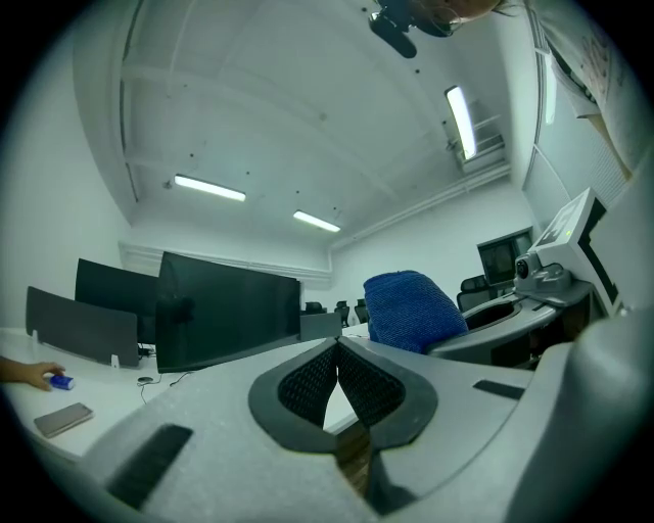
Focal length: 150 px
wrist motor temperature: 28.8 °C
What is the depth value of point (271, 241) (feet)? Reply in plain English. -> Point (271, 241) sits about 12.4 ft away.
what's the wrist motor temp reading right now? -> 28.8 °C
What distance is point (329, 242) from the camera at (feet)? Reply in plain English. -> The depth is 16.0 ft.
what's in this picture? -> A fisheye view of a white office-like room with dark monitors on desks, a blue textured item near the middle, robot equipment on the right and a hand at the left edge.
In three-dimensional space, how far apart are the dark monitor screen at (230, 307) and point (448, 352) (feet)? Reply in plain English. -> Around 2.0 ft.
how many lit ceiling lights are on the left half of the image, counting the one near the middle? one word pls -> Two
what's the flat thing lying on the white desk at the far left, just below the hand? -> It looks like a smartphone lying flat on the desk.
